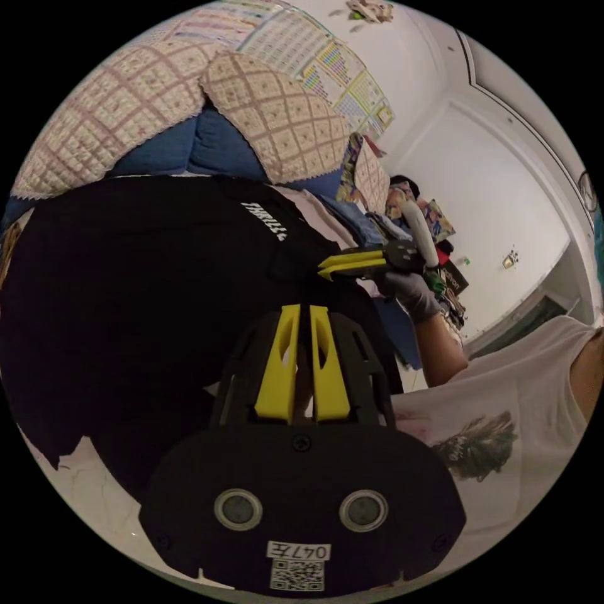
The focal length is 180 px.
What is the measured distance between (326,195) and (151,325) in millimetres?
1675

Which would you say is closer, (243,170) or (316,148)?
(243,170)

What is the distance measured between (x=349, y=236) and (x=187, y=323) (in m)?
1.010

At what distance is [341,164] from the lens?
1328mm

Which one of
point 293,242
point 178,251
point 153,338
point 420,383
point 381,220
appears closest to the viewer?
point 153,338

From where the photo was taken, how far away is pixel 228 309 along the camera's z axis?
386mm

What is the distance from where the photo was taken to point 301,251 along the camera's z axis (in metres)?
0.660

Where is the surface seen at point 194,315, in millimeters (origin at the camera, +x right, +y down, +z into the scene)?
(-230, 19, 332)

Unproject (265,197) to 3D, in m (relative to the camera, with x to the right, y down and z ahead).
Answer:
(-0.199, -0.562, 0.801)

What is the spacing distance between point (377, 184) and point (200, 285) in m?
2.509

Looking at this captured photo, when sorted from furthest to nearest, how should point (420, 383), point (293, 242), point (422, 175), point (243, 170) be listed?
point (422, 175)
point (420, 383)
point (243, 170)
point (293, 242)

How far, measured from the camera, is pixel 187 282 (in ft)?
1.168

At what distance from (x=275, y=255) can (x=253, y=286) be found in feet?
0.560

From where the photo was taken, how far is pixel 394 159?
7.810 feet

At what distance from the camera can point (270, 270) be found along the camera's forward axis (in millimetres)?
525

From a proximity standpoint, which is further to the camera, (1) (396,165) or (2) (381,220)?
(1) (396,165)

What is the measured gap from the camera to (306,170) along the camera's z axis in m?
1.072

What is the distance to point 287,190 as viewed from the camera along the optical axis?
1091mm

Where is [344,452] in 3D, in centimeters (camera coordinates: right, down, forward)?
(1.3, 4.7, 4.4)

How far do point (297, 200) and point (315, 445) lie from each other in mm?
1280

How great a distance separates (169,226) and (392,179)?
3523 mm

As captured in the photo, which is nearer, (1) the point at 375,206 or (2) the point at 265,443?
(2) the point at 265,443

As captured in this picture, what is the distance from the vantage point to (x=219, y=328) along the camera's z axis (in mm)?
352
